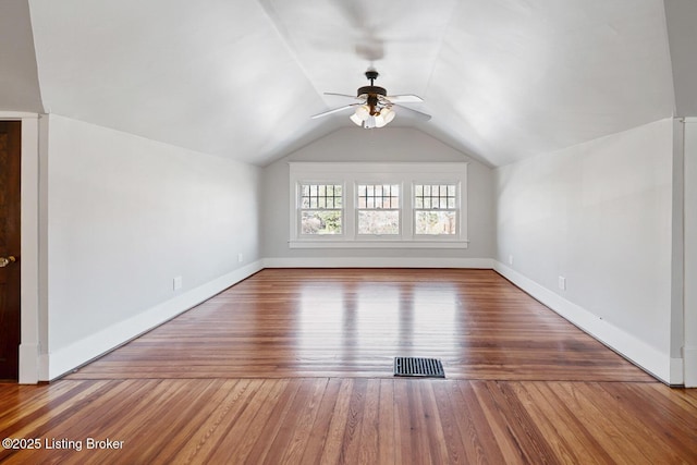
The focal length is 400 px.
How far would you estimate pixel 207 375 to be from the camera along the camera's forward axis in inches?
114

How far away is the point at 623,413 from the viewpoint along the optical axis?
91.5 inches

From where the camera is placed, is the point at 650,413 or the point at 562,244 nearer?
the point at 650,413

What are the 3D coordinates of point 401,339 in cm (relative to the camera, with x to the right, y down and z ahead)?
(49, 98, 366)

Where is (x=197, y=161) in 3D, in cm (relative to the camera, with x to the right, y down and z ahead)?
(-187, -88, 492)

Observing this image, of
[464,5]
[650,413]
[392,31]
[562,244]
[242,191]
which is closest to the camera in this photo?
[650,413]

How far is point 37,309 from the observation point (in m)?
2.71

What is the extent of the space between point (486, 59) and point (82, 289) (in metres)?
3.76

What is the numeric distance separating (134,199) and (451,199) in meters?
5.76

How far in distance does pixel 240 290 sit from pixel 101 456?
389 centimetres

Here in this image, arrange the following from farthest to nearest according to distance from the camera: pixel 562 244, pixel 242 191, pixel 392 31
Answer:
pixel 242 191
pixel 562 244
pixel 392 31

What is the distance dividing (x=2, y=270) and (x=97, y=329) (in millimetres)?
779

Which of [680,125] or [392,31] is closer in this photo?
[680,125]

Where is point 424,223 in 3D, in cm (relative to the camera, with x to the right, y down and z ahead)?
(149, -17, 785)

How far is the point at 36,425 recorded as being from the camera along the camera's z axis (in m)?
2.21

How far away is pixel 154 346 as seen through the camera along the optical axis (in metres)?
3.47

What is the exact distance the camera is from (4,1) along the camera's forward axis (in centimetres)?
199

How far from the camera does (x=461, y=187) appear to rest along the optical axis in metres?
7.68

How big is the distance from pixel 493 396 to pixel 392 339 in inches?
49.2

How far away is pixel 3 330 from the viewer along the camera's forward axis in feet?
8.97

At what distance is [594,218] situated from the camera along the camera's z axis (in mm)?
3713

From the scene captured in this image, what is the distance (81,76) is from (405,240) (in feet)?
19.9
